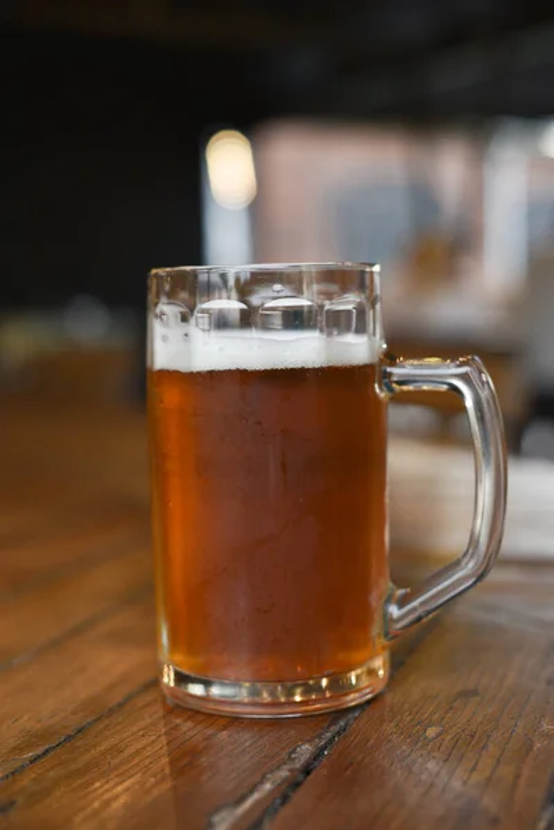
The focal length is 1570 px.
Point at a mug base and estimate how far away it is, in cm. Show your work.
Location: (277, 690)
Endpoints: (166, 696), (385, 685)
Apparent span = √((385 - 166)² + (696 - 685)²) = 219 px
Actual span ≈ 7.4 cm
Depth = focal length · actual span / apparent span = 1570 · 7.4 / 219 = 53.1 cm
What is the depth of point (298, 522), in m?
0.53
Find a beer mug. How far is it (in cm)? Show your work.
Location: (290, 487)
Endpoints: (286, 267), (294, 711)
Apparent span = √((294 - 286)² + (711 - 267)²) = 444 px
Actual span ≈ 15.1 cm
Depth = focal length · actual span / apparent span = 1570 · 15.1 / 444 = 53.4 cm
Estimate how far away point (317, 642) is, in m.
0.53
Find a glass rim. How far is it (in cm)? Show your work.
Location: (267, 267)
Endpoints: (148, 273), (378, 264)
Apparent span = √((378 - 148)² + (273 - 264)²) = 230 px
Actual span ≈ 8.1 cm
Depth = focal length · actual span / apparent span = 1570 · 8.1 / 230 = 55.3 cm
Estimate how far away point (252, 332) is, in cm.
52.6
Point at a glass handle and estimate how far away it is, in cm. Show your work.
Location: (485, 483)
Endpoints: (449, 599), (463, 358)
Apparent span = √((463 - 449)² + (599 - 358)²) = 241 px
Actual span ≈ 8.4 cm
Depth = focal length · actual span / apparent span = 1570 · 8.4 / 241 = 54.7 cm
